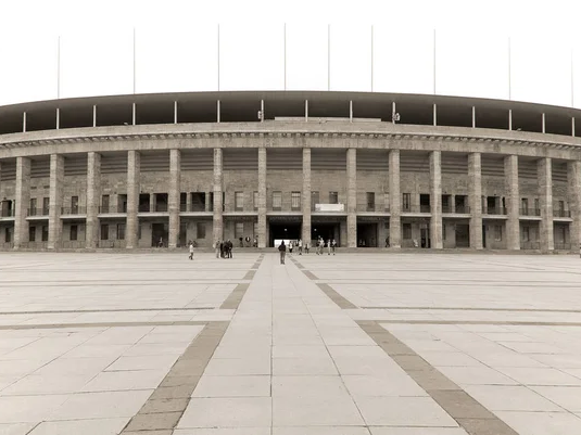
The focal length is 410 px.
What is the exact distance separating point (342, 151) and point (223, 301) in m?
38.1

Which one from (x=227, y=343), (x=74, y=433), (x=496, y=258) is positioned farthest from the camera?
(x=496, y=258)

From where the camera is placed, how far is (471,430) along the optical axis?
9.88 ft

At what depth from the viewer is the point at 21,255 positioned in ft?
130

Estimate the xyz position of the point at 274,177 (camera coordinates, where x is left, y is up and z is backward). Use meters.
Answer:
(1.84, 4.53, -46.42)

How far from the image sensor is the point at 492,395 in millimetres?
3740

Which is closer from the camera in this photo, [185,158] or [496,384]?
[496,384]

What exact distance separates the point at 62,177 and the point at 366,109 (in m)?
35.9

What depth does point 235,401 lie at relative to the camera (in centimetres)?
357

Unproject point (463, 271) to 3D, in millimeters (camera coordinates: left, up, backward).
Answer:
(-8064, -2534, -19166)

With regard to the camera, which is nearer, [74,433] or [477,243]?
[74,433]

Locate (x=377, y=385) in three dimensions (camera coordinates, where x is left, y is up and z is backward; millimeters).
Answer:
(-842, -1630, -3981)

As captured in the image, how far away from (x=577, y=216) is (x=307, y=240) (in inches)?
1288

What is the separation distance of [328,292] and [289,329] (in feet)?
15.4

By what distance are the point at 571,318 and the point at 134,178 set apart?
144ft

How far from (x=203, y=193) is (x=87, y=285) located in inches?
1350

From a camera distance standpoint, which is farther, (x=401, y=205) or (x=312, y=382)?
(x=401, y=205)

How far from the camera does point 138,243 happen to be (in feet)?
154

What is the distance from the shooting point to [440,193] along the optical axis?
44.9 metres

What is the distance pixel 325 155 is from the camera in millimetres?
46506

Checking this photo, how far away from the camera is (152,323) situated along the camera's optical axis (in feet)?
23.2

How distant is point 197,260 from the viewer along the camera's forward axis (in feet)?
91.4

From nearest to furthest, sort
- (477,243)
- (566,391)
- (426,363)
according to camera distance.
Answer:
(566,391) → (426,363) → (477,243)
